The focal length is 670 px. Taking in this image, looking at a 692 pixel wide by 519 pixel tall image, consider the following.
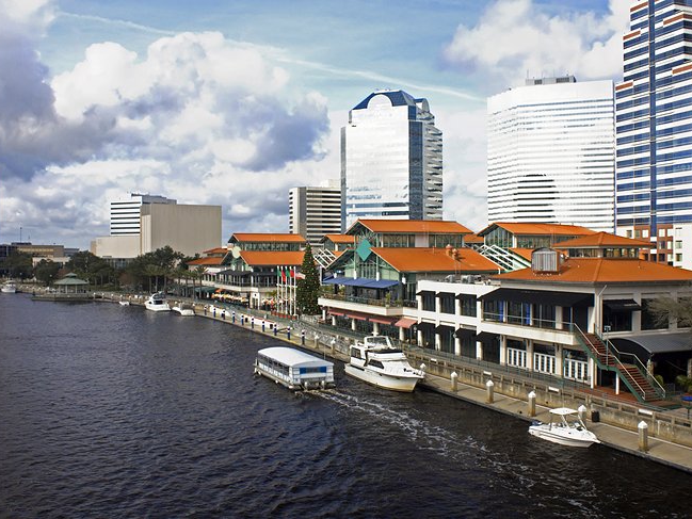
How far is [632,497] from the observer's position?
1527 inches

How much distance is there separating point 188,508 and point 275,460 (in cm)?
930

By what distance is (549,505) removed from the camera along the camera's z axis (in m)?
38.5

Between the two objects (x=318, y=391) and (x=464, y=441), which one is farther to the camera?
(x=318, y=391)

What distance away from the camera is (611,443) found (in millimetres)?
45417

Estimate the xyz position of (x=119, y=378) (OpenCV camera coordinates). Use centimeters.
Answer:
(-2597, 1373, 7650)

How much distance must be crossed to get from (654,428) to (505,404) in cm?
1344

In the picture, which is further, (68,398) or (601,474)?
(68,398)

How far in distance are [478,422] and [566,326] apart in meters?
13.0

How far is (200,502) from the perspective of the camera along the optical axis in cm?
4007

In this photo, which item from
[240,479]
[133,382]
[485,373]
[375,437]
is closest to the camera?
[240,479]

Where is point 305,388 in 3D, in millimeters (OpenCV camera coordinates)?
(-4169, 13281, 68552)

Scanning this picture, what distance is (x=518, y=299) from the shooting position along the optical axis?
6316 cm

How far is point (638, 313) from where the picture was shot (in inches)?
2346

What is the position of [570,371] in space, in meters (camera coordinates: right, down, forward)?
(20.11, 10.01, 59.61)

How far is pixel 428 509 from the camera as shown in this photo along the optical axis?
38.5 m

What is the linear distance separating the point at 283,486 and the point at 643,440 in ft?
77.1

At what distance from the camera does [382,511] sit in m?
38.6

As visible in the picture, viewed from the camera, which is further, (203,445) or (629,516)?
(203,445)

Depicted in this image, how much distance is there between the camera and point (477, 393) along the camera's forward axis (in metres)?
60.9

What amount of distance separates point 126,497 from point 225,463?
7.82 m

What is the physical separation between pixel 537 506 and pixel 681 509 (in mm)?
7650

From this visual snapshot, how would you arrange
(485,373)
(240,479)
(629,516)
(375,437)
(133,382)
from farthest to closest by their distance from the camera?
(133,382)
(485,373)
(375,437)
(240,479)
(629,516)
